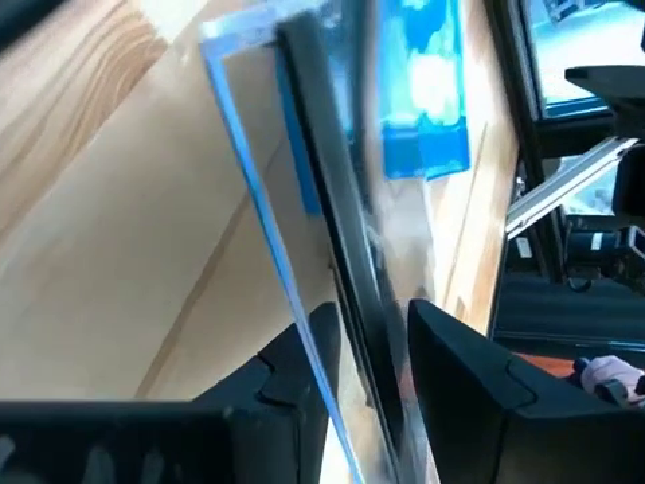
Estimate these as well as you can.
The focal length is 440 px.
Which has the larger distance to the camera, the point at [102, 347] or the point at [636, 93]?
the point at [636, 93]
Which of the two, the point at [436, 381] or the point at [546, 418], is further from the camera?
the point at [436, 381]
Where along the depth axis is the point at [50, 46], counting from the camera?
3.9 inches
Distance of the point at [49, 180] from the lens?
3.8 inches
How far back from the lens is the point at [38, 365]?
3.7 inches
Find the real distance, not the image one, between the point at [102, 347] and the point at [38, 365].
0.6 inches
